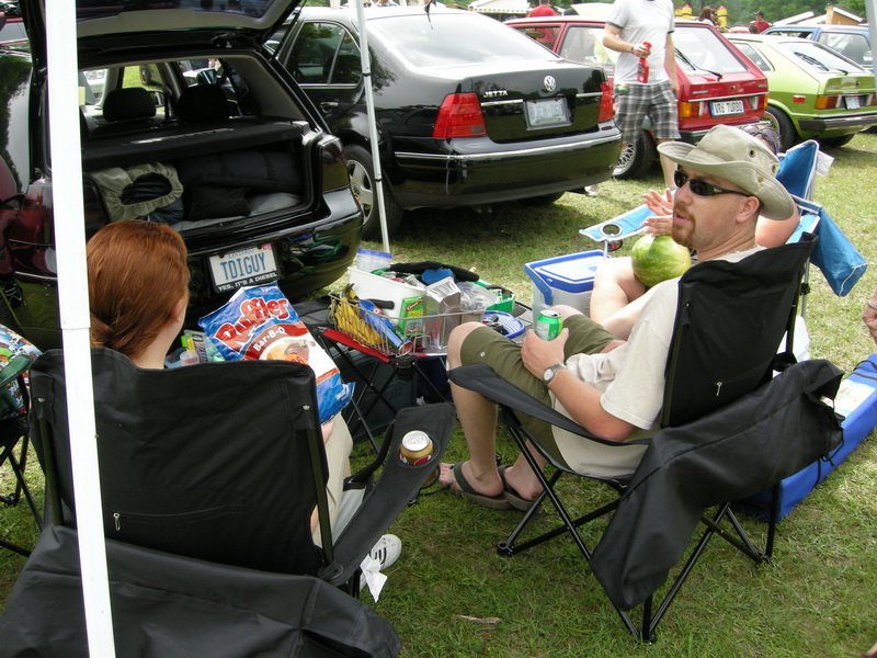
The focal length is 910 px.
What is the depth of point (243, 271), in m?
3.876
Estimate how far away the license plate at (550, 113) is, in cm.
560.8
